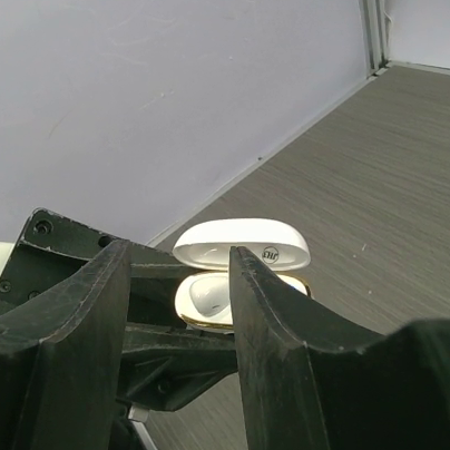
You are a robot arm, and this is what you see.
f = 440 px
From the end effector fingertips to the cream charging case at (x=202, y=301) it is 1.1 inches.
